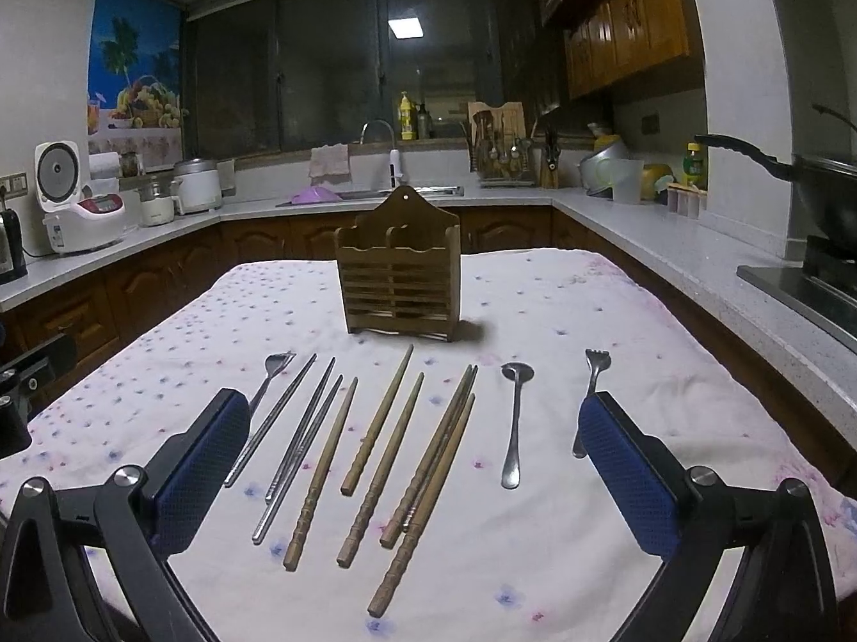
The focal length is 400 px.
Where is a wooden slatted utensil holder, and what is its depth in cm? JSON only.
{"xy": [399, 259], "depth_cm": 46.6}
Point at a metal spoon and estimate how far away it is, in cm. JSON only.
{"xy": [516, 371], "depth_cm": 39.1}
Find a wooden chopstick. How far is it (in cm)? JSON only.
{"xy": [345, 556], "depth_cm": 19.4}
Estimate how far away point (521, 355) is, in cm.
42.9
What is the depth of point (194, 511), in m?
0.07
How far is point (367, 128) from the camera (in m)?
2.09
